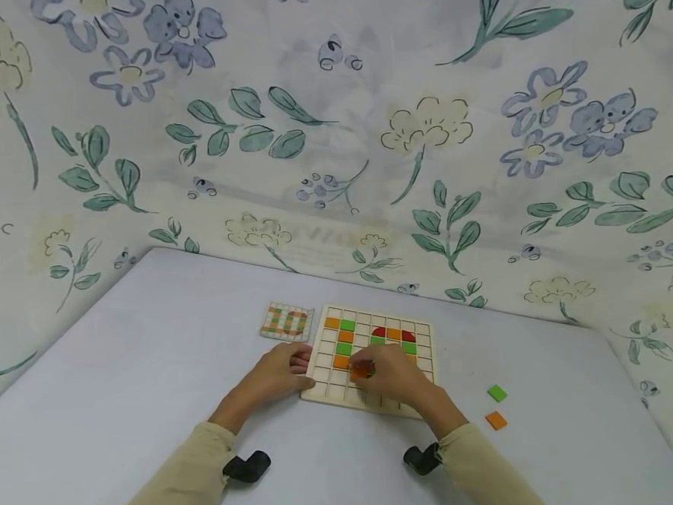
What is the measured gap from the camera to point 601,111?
501 mm

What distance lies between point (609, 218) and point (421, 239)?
31.3cm

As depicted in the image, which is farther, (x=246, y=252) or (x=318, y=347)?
(x=246, y=252)

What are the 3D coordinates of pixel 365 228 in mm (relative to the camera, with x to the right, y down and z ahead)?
(55, -50, 688)

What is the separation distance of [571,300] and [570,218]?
0.725ft

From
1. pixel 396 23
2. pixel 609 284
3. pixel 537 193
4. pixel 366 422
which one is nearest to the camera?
pixel 396 23

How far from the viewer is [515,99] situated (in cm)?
48.8

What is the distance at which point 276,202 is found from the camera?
2.210 feet

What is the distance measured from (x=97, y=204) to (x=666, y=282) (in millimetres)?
969

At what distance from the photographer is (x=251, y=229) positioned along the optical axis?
0.726 m

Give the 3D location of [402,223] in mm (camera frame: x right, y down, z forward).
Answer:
(120, -59, 661)

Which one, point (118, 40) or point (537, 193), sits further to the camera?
point (537, 193)

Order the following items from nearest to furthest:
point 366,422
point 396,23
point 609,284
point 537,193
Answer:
1. point 396,23
2. point 366,422
3. point 537,193
4. point 609,284

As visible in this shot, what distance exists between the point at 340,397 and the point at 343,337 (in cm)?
12.1

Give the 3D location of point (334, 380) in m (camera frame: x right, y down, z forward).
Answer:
(-0.003, 0.229, 0.595)

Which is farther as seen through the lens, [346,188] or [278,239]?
[278,239]

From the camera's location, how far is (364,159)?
0.593m

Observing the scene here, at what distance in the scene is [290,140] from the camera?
58.7 centimetres

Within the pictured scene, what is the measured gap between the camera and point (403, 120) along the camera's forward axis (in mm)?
543

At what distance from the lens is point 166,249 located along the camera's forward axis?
0.792 metres

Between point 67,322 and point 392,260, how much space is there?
549 millimetres

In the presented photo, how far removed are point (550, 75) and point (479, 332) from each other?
0.505 m

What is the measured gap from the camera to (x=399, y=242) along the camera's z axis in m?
0.695
